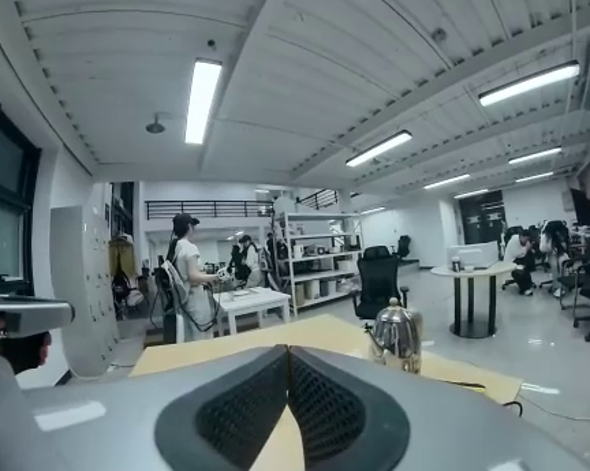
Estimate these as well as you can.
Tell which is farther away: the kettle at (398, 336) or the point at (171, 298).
The point at (171, 298) lies farther out.
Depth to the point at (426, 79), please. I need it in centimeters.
The depth is 171.9 centimeters.
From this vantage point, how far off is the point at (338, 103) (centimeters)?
Roughly 220.0 centimeters from the viewpoint.
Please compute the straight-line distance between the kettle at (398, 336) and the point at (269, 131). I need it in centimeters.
Roughly 286.0 centimeters in a straight line.
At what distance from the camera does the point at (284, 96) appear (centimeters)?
202.3 centimeters, roughly.
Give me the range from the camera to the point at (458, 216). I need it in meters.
About 4.631 meters from the camera.
